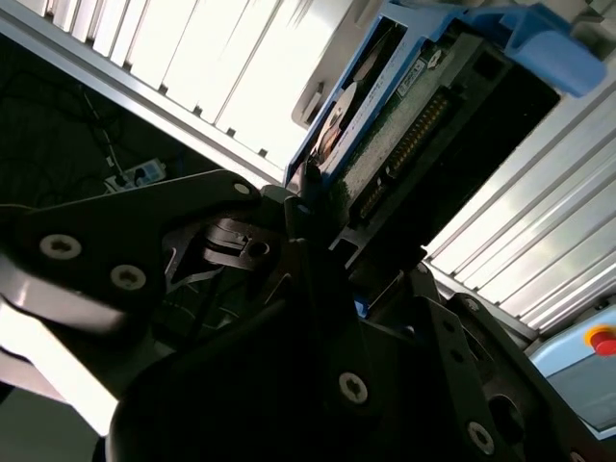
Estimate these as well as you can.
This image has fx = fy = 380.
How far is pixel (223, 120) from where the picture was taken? Roughly 400 millimetres from the viewpoint.
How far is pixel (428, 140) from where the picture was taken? Roughly 105 millimetres from the viewpoint.
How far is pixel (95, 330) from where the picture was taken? Roughly 65 millimetres from the viewpoint.
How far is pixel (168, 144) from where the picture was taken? Roughly 1301 millimetres from the viewpoint.
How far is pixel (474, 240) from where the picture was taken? Roughly 453 millimetres from the viewpoint.
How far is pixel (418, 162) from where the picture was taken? Roughly 108 millimetres from the viewpoint.
